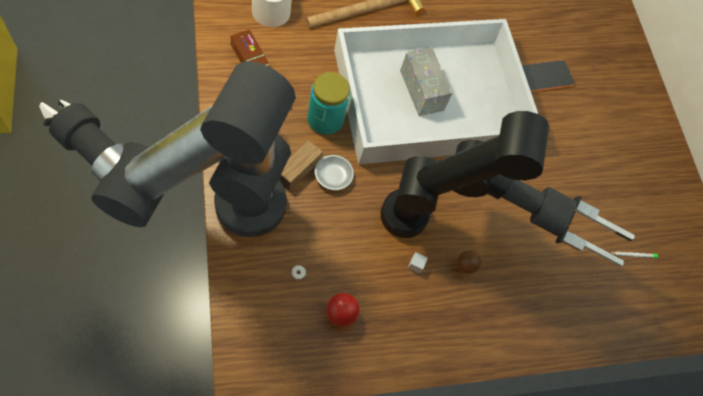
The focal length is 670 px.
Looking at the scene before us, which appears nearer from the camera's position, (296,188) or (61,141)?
(61,141)

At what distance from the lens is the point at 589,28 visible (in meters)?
1.677

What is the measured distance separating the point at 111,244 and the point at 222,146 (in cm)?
109.0

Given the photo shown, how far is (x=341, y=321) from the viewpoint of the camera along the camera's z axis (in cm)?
122.9

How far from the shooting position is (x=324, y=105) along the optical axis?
1340mm

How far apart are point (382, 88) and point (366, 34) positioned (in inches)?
4.87

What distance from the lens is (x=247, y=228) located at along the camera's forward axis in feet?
4.228

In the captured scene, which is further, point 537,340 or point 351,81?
point 351,81

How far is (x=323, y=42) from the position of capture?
154.4 centimetres

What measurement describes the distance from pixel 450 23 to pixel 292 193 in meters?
0.546

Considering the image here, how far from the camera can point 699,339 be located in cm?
136.3

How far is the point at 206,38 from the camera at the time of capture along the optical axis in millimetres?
1502

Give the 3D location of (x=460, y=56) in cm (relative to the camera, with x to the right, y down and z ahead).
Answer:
(25.8, -33.4, 157.8)

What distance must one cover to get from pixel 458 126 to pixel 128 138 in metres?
1.142

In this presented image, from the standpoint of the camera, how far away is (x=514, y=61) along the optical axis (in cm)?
151.4

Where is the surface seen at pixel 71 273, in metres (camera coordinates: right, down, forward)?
(-0.807, 0.216, 1.920)

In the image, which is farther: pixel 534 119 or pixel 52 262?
pixel 52 262

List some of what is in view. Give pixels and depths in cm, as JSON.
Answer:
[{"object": "block", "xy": [300, 164], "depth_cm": 135.7}, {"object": "bowl", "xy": [334, 172], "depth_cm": 140.1}, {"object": "phone", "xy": [548, 75], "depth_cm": 158.4}, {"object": "box", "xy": [425, 81], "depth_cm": 144.5}]
